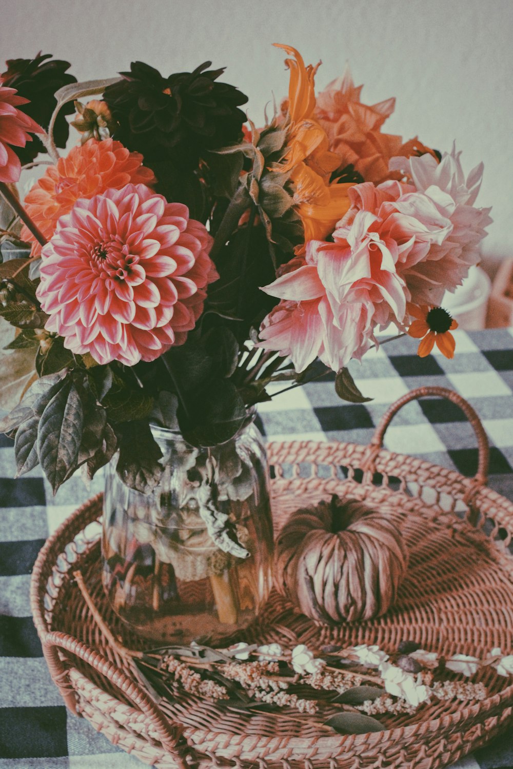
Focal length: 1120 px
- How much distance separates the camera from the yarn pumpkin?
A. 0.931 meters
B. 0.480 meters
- A.
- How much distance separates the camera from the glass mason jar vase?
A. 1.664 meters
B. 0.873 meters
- B.
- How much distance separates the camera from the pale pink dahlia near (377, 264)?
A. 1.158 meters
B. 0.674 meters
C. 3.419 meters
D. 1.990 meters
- B.
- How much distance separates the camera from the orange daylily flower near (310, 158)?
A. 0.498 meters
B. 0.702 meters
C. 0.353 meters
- B.
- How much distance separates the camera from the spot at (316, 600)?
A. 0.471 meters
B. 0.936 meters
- B.
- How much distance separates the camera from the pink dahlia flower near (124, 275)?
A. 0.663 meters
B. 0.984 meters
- A.
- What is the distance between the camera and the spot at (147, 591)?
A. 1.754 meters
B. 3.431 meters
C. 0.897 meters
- C.
